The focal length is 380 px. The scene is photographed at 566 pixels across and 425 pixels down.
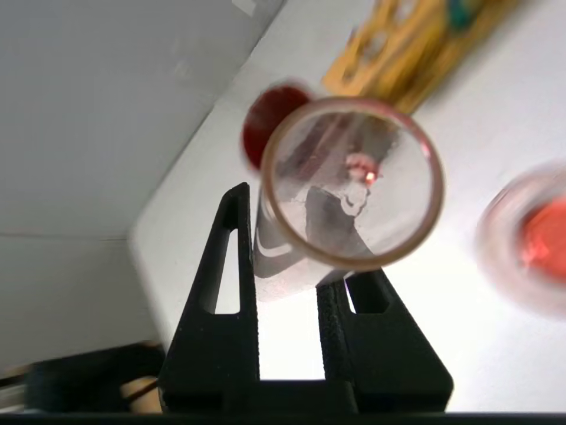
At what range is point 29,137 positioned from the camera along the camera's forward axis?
1.334 feet

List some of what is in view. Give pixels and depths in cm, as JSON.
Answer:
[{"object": "red cup", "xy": [265, 120], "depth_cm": 33.7}, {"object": "container", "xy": [563, 236], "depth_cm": 27.4}]

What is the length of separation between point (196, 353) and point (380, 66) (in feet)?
0.819

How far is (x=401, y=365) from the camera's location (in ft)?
0.236

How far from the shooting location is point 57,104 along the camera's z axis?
0.395 meters

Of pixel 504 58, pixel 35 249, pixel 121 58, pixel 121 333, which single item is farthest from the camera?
pixel 121 333

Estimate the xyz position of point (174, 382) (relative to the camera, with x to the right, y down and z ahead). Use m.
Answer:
(-0.019, 0.030, 0.067)

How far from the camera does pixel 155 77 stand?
1.422ft

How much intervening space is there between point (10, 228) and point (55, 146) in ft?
0.521

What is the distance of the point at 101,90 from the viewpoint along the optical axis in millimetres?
410

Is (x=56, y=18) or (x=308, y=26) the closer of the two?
(x=56, y=18)

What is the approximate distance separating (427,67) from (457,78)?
2.5 cm

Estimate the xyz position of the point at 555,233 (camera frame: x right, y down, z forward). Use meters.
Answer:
(0.185, 0.014, 0.277)

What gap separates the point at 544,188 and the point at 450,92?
0.103m

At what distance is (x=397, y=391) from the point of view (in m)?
0.068

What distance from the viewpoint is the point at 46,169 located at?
451 millimetres

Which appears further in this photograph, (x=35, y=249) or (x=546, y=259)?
(x=35, y=249)

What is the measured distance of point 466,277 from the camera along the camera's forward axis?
0.308m
